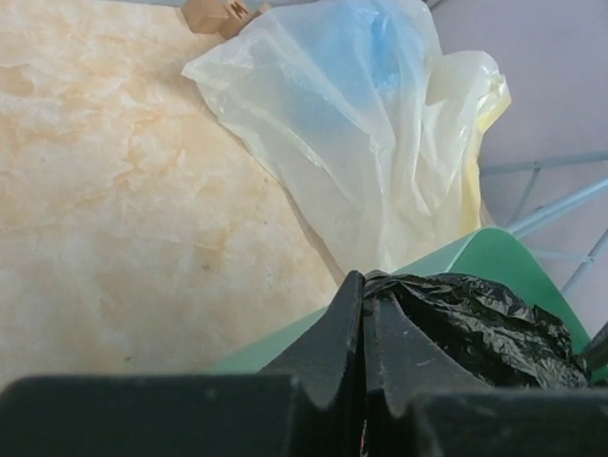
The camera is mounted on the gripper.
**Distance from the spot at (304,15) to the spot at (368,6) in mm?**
77

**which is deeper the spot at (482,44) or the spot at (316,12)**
spot at (482,44)

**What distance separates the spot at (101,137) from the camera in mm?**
443

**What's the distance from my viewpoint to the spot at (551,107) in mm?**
814

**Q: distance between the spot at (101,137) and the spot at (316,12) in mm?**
268

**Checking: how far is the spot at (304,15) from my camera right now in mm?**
562

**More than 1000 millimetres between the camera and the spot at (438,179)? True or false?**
false

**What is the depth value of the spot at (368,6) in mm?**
581

